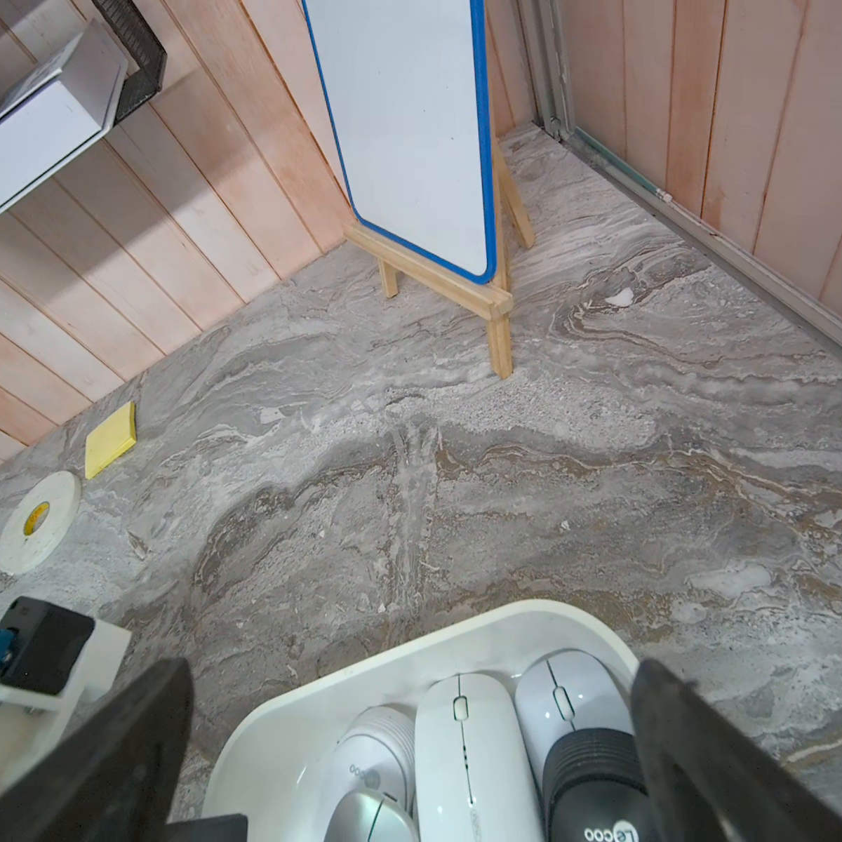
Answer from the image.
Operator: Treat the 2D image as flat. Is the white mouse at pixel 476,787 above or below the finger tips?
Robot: Below.
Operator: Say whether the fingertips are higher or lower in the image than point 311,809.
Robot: Higher.
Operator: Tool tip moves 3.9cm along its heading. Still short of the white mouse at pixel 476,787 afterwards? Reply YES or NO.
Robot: YES.
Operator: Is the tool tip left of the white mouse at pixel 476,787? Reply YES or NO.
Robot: YES.
